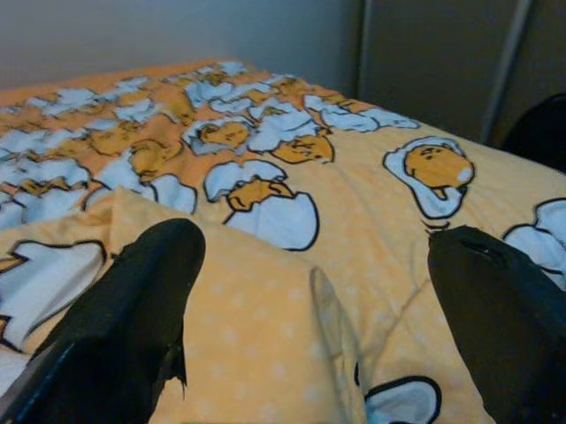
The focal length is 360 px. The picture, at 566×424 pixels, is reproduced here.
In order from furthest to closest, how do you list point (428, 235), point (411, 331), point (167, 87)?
point (167, 87), point (428, 235), point (411, 331)

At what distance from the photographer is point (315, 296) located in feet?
0.909

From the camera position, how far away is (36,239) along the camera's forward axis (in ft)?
1.341

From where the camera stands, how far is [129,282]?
0.068 meters

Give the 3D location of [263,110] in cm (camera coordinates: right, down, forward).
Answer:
(-5.3, -22.5, 79.6)

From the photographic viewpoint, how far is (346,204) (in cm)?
48.5

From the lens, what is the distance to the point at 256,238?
0.364 meters

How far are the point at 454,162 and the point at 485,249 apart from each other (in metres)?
0.531

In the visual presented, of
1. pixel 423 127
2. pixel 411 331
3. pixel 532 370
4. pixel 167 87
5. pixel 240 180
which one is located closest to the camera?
pixel 532 370

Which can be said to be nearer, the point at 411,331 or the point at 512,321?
the point at 512,321

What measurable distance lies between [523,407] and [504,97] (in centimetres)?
132.0

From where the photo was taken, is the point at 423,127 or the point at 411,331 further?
the point at 423,127

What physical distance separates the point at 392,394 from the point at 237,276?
0.170 meters

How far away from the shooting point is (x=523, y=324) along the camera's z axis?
0.066 m

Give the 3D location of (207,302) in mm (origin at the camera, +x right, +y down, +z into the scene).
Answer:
(-65, 74, 293)

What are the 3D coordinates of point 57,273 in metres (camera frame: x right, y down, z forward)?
(-0.244, 0.065, 0.379)

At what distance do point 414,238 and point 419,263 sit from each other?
0.040 m

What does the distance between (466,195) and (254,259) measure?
0.332m

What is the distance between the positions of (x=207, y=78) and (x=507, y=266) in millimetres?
1068

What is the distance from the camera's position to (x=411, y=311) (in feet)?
1.172

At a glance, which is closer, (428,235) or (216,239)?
(216,239)

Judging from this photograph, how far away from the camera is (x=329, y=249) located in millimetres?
421

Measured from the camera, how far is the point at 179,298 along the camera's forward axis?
85 millimetres
